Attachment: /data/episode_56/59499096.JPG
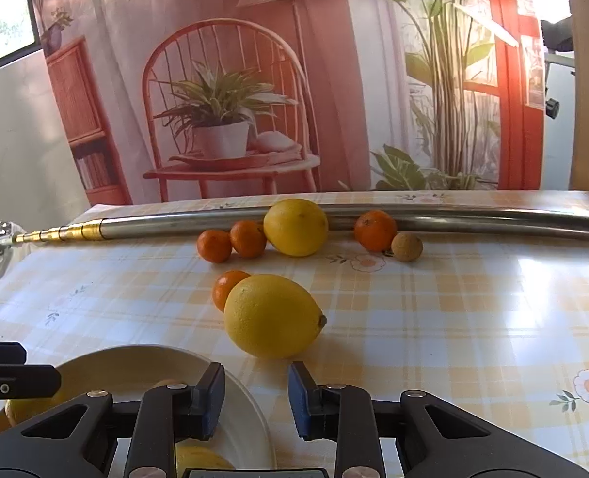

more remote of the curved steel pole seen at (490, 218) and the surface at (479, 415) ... The curved steel pole seen at (490, 218).
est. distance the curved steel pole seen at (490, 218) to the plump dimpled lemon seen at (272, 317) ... 25.5 cm.
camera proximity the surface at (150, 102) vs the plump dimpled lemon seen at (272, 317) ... The plump dimpled lemon seen at (272, 317).
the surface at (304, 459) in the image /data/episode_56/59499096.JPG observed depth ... 16.4 cm.
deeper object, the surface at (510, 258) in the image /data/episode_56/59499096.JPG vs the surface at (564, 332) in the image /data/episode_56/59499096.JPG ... The surface at (510, 258) in the image /data/episode_56/59499096.JPG.
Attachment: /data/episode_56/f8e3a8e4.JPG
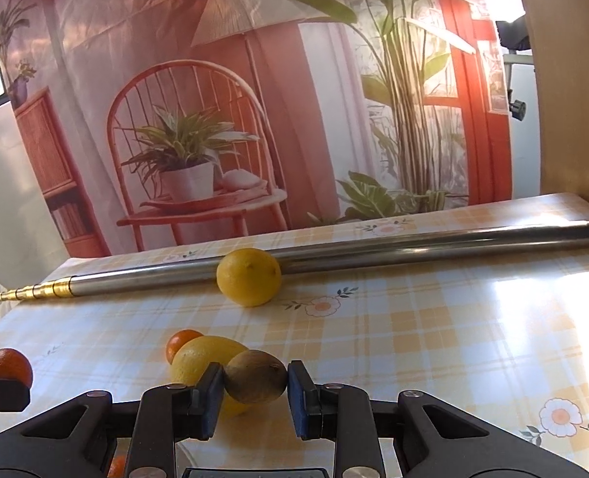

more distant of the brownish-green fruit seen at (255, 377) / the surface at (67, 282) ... The surface at (67, 282).
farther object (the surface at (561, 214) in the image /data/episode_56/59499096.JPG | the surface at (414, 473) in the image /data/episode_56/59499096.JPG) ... The surface at (561, 214) in the image /data/episode_56/59499096.JPG.
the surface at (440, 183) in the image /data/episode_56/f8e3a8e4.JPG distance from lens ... 69.8 cm.
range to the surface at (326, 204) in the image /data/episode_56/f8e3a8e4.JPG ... 79.4 cm.
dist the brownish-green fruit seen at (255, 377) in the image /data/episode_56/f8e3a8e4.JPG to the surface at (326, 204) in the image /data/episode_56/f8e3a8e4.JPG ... 68.3 cm.
